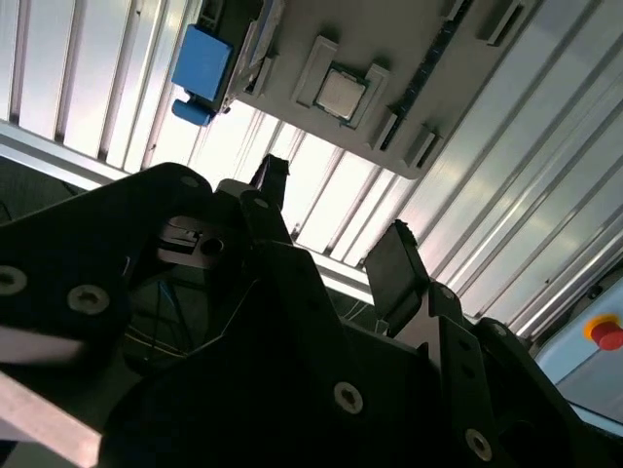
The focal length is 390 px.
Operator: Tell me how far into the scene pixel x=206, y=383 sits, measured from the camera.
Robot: Depth: 6.3cm.
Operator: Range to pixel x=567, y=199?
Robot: Roughly 37.6cm from the viewpoint.
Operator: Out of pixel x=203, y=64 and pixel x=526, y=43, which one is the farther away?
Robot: Pixel x=526, y=43, it's more distant.
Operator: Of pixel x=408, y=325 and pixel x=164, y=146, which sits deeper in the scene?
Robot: That would be pixel x=164, y=146.
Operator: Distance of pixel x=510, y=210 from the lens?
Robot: 38.4cm from the camera.
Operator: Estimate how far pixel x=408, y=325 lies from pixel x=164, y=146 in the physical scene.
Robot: I get 31.3cm.
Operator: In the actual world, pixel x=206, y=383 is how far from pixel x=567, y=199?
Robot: ~41.8cm
